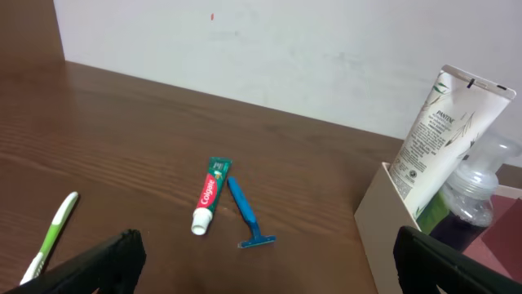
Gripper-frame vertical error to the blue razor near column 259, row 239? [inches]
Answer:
down: 5.8 in
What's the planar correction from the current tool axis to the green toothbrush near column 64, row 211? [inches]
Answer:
left: 8.2 in and down: 4.2 in
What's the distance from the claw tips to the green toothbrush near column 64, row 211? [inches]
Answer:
10.9 in
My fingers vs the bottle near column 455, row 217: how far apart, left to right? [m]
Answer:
right: 0.188 m
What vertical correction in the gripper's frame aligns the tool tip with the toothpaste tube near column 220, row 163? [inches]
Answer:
down: 4.7 in
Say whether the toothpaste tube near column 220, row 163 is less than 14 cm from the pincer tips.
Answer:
no
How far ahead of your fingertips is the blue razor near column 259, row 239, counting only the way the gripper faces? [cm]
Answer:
14.8 cm
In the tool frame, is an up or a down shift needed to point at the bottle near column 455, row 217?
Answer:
down
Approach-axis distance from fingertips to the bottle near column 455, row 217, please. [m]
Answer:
0.129 m
